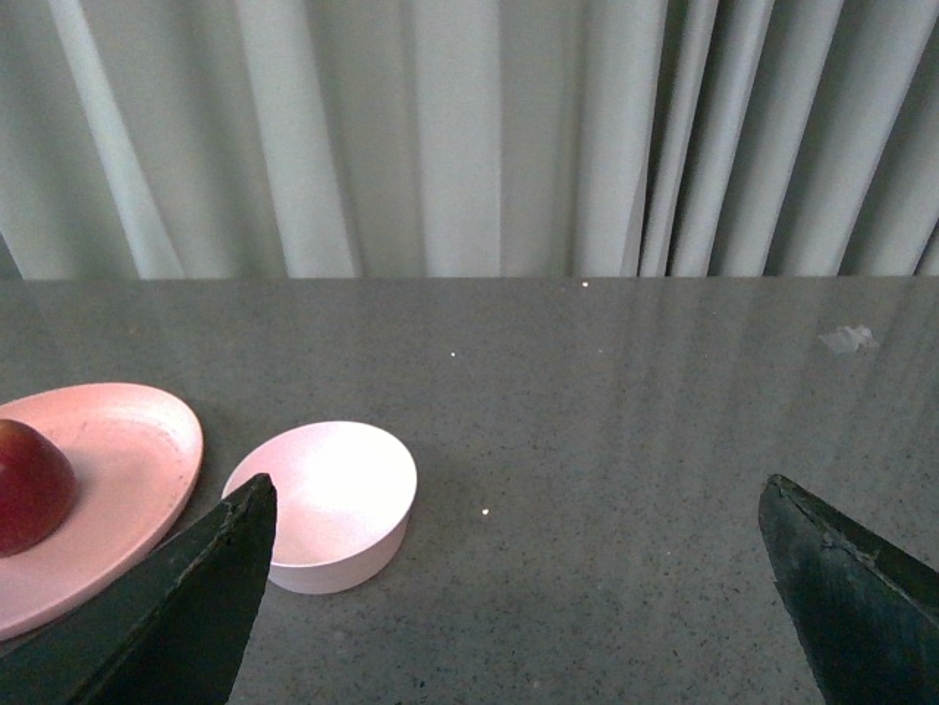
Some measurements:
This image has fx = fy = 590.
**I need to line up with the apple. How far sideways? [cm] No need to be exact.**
Around 28 cm to the left.

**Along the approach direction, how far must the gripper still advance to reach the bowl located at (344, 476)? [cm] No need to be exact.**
That'd be 25 cm.

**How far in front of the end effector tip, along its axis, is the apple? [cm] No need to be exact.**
Roughly 21 cm.

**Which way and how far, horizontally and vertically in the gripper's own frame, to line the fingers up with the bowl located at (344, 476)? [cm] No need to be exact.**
Move 10 cm to the left and 21 cm down.

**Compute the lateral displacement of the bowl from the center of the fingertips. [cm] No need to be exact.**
Around 10 cm to the left.

